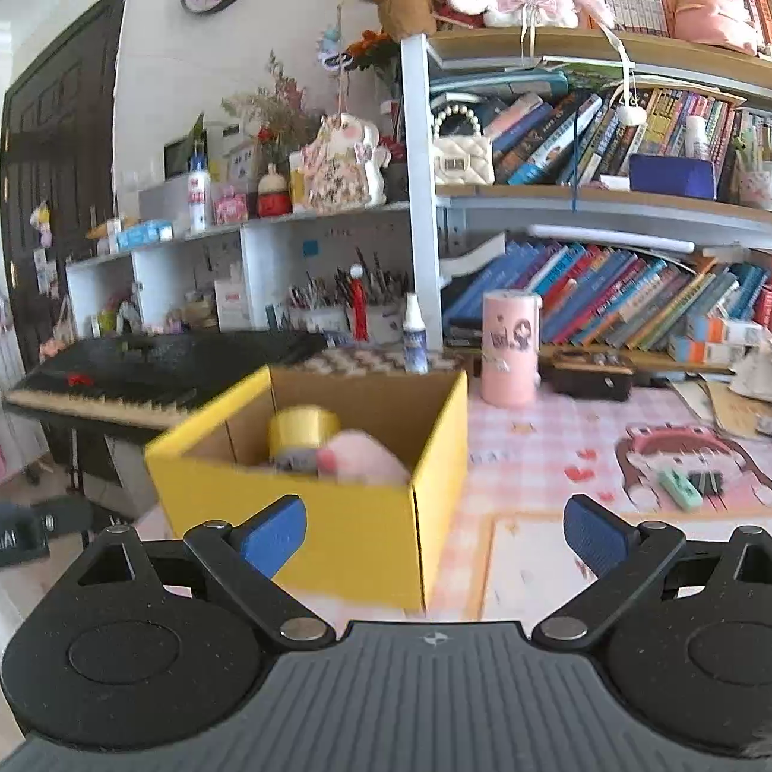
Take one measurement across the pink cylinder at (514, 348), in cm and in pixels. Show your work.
Real size ≈ 8.3 cm
Edges: (482, 347), (539, 349)
Apparent size = √((539 − 482)² + (349 − 347)²) = 57 px
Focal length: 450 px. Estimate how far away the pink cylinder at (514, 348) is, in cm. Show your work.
Depth = focal length × real size / apparent size = 450 × 8.3 / 57 = 65.5 cm
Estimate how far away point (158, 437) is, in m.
0.61
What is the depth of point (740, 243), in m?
0.71
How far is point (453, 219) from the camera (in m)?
0.93
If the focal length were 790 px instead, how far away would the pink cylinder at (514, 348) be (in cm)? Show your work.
Depth = focal length × real size / apparent size = 790 × 8.3 / 57 = 115.0 cm
